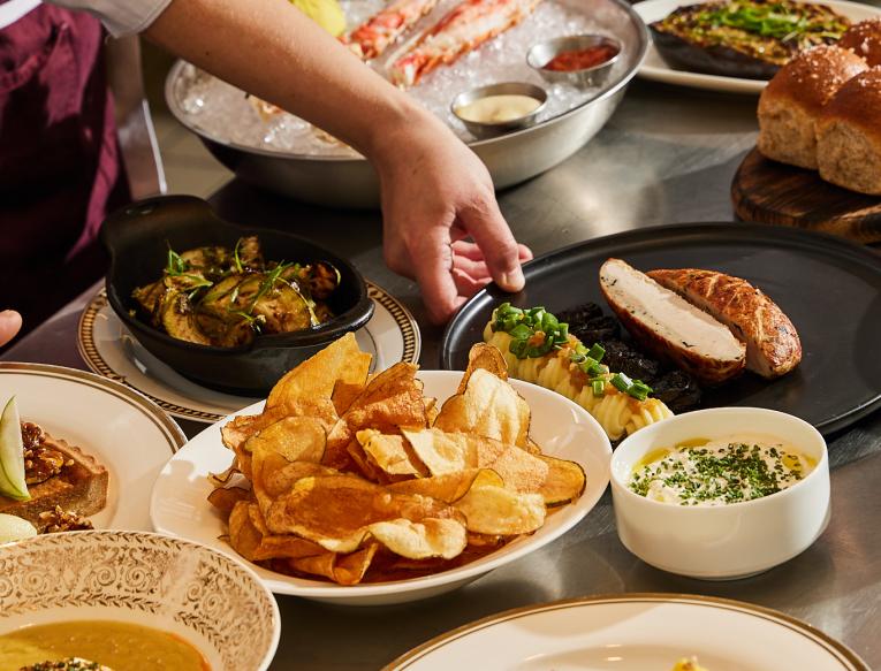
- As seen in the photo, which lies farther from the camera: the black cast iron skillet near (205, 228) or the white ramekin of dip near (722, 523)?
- The black cast iron skillet.
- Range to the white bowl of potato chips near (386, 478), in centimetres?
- ~89 cm.
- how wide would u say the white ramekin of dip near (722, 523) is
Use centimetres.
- ~11 cm.
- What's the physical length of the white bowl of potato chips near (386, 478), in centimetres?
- ~24 cm.
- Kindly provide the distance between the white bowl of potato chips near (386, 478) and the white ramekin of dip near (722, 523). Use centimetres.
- ~17 cm.
